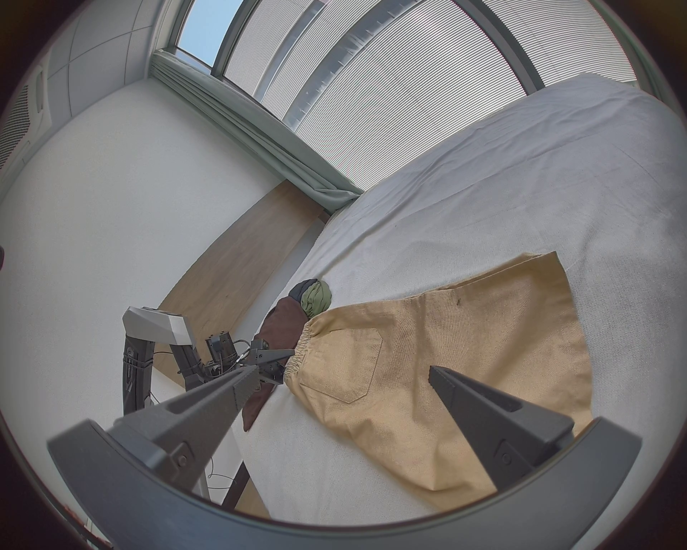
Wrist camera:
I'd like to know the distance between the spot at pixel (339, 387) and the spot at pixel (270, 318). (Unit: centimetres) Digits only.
45.5

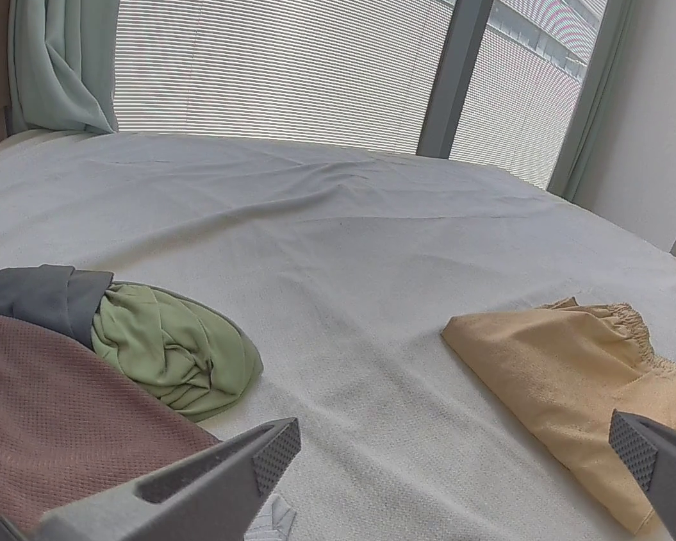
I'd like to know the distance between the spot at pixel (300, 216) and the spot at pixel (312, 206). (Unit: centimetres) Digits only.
5.9

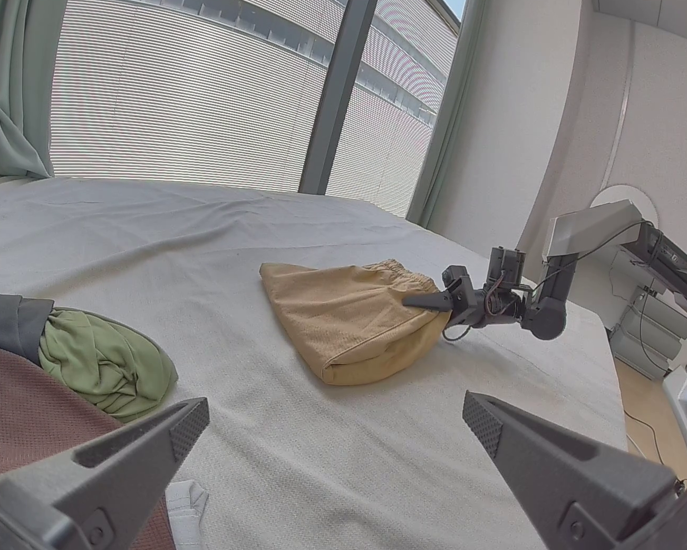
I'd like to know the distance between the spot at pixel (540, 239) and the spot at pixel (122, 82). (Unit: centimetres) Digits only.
287.2

